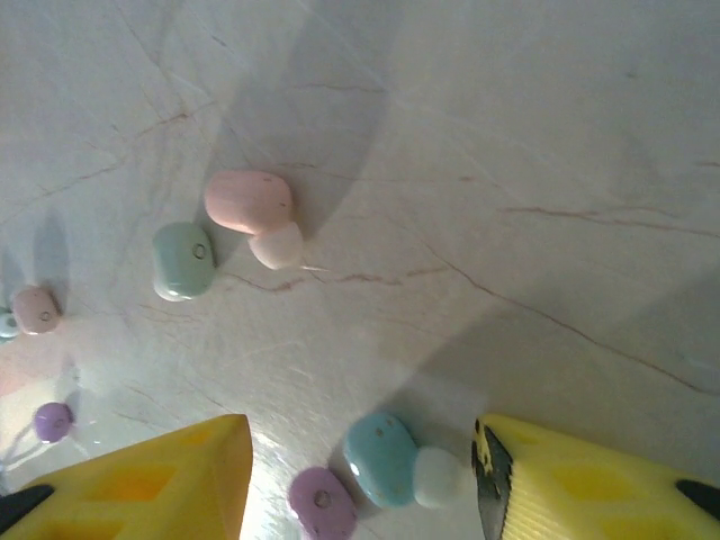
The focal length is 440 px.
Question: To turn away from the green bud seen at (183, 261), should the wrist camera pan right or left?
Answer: right

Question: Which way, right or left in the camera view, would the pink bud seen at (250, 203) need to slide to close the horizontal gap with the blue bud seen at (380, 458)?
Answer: right

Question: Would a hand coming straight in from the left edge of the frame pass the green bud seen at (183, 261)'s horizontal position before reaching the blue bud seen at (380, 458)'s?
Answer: yes

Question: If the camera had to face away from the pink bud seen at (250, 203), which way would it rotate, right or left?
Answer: right

